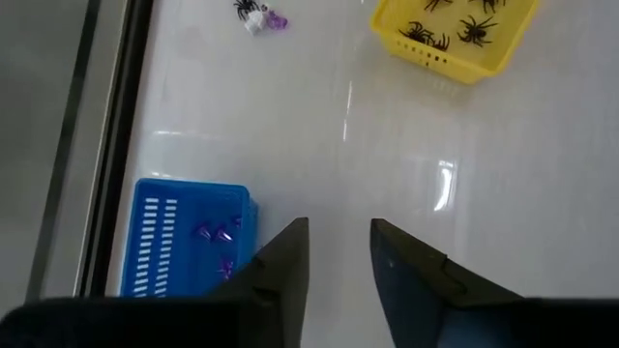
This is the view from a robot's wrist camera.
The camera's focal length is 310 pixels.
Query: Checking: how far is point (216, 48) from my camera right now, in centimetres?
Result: ~35.0 cm
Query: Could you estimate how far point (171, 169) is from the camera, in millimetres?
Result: ~346 mm
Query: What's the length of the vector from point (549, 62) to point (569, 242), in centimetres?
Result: ~16.1 cm
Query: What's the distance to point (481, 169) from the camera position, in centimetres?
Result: ~28.3 cm
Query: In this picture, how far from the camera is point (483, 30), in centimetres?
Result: ~29.1 cm
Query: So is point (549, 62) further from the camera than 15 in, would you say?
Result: no
